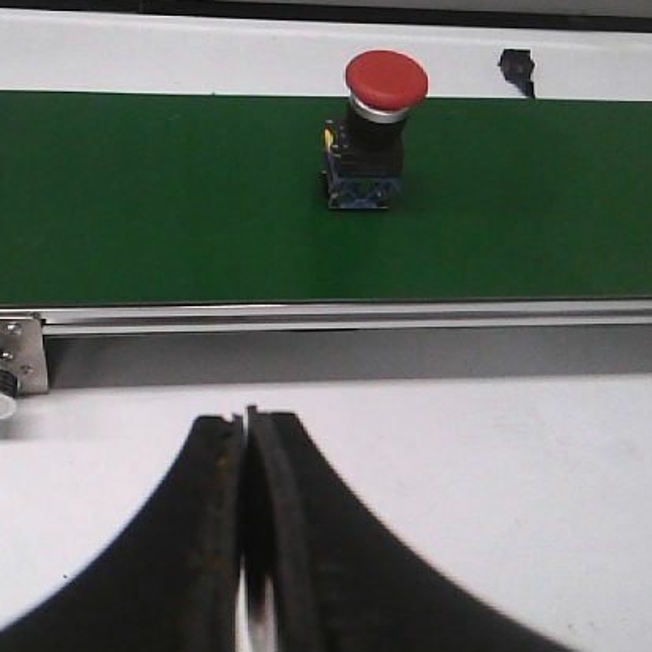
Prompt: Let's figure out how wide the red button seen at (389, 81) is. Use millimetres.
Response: 36 mm

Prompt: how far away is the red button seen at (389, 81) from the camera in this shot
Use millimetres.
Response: 348 mm

